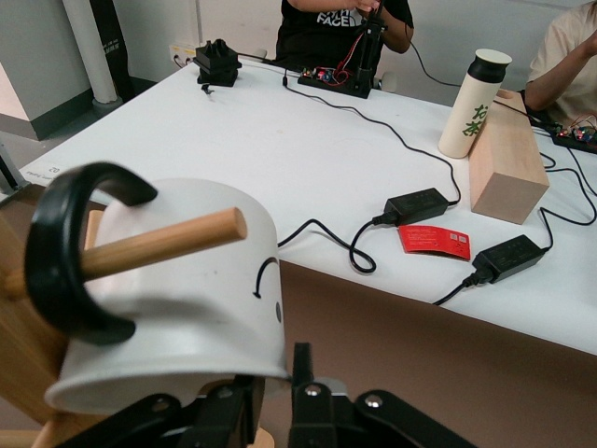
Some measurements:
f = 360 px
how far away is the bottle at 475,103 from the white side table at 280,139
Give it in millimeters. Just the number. 398
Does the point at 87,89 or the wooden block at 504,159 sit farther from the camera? point at 87,89
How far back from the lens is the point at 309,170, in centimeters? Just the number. 70.5
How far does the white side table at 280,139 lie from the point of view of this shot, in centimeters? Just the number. 77.3
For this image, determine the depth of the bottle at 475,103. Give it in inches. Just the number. 27.9
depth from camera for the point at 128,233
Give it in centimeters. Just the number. 12.4
